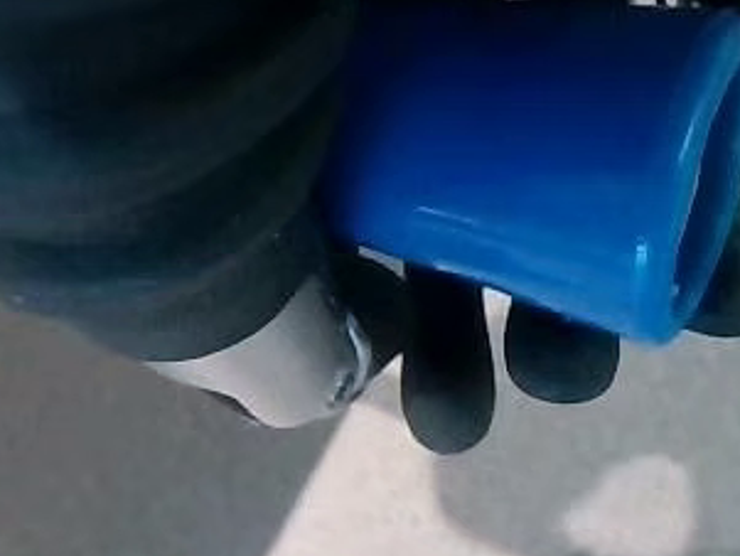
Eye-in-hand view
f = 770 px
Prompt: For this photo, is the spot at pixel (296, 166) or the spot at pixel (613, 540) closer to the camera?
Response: The spot at pixel (296, 166)

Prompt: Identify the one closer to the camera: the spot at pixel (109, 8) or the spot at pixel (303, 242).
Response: The spot at pixel (109, 8)

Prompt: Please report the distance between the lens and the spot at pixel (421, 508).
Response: 401 mm

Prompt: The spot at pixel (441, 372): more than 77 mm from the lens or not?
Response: Yep

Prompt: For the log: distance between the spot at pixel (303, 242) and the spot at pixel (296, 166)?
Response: 13 mm

